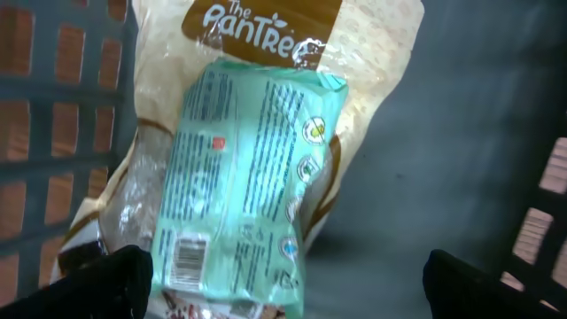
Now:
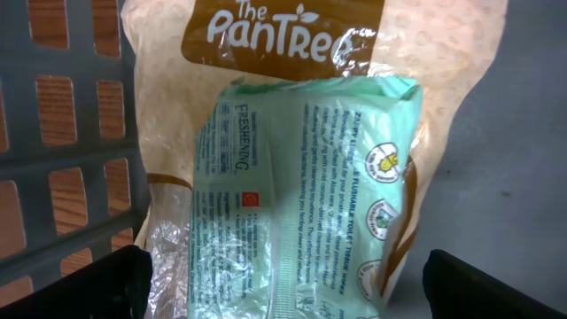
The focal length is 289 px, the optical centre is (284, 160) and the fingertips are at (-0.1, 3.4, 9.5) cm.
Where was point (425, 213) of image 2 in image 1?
[344, 185]
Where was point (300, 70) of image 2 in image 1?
[268, 60]
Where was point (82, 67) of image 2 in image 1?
[95, 24]
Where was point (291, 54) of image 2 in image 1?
[263, 47]
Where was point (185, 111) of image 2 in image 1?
[176, 74]
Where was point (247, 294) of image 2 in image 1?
[204, 216]
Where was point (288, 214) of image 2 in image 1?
[244, 158]
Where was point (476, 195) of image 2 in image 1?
[380, 175]
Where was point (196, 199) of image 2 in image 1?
[178, 138]
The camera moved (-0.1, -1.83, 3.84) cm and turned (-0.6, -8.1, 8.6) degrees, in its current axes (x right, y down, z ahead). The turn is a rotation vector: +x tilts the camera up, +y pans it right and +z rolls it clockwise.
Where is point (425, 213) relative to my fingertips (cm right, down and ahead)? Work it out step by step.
Match in image 1: (344, 185)
Lens distortion: small
Without the rotation = (344, 185) rotated by (0.6, 8.1, -8.6) degrees = (391, 170)
Parallax in y = 170 - 213 = -43 px
Pixels from centre = 170 - 160 = 10 px
Depth = (focal length × move down - pixels from centre × move ahead) / parallax = (289 × (-1.83) - 10 × 3.84) / (-43) = (-528.87 - 38.4) / (-43) = -567.27 / (-43) = 13.2 cm
Right of the camera = (x - centre x) × depth / focal length = (425 - 284) × 13.2 / 289 = 6.4 cm
Down from the camera = (y - centre y) × depth / focal length = (213 - 160) × 13.2 / 289 = 2.4 cm
Offset = (right, down, depth) - fingertips = (6.4, 2.4, 13.2) - (-0.1, 3.4, 9.5) = (6.5, -1.0, 3.7) cm
Between the fingers? no
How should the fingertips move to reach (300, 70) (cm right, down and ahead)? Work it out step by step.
Match in image 1: (268, 60)
Lens distortion: small
Without the rotation = (268, 60) rotated by (0.6, 8.1, -8.6) degrees = (294, 57)
Parallax in y = 57 - 70 = -13 px
Pixels from centre = 57 - 160 = -103 px
Depth = (focal length × move down - pixels from centre × move ahead) / parallax = (289 × (-1.83) - (-103) × 3.84) / (-13) = (-528.87 - (-395.52)) / (-13) = -133.35 / (-13) = 10.3 cm
Right of the camera = (x - centre x) × depth / focal length = (300 - 284) × 10.3 / 289 = 0.6 cm
Down from the camera = (y - centre y) × depth / focal length = (70 - 160) × 10.3 / 289 = -3.2 cm
Offset = (right, down, depth) - fingertips = (0.6, -3.2, 10.3) - (-0.1, 3.4, 9.5) = (0.7, -6.6, 0.8) cm
Between the fingers? no
